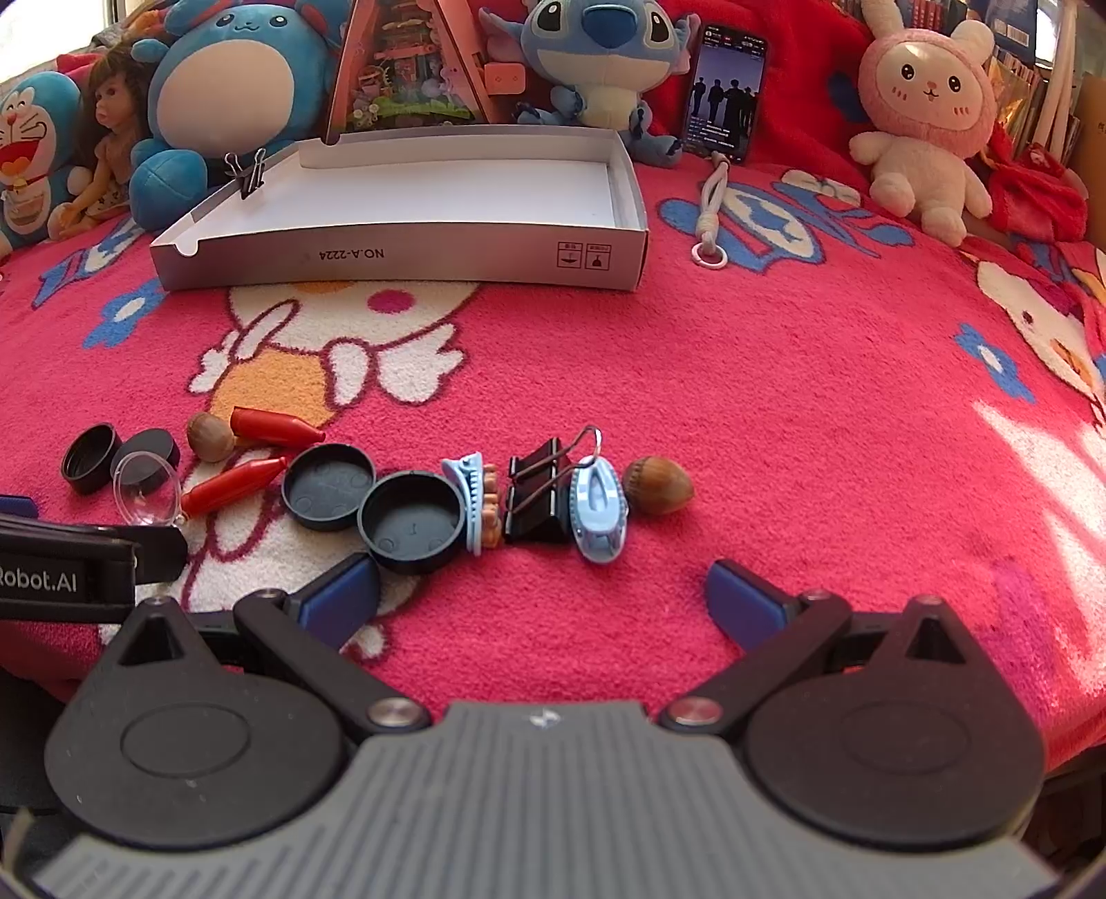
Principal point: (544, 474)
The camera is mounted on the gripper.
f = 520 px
1. x, y, z in cm of the black binder clip relative to the camera (x right, y down, z forward)?
(-0.2, 1.8, 15.9)
2. What is the camera-relative position of the acorn, in cm, with the axes x right, y down, z forward?
(3.6, 1.4, 16.0)
3. What is the position of the phone in cm, measured from the camera along the axes x right, y down, z forward?
(19.2, -37.7, 44.0)
